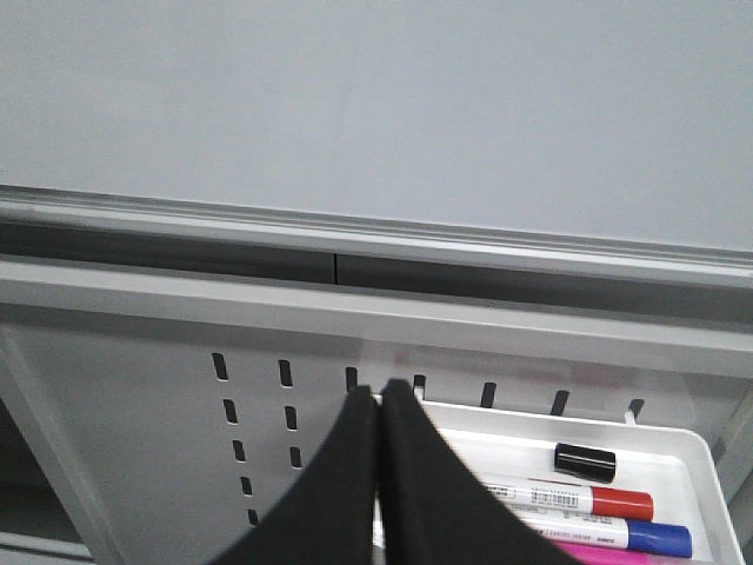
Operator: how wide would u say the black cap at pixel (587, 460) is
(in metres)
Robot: 0.017m.
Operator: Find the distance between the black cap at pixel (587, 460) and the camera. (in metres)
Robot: 0.338m.
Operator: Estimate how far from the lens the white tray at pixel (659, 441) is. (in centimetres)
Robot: 34.6cm.
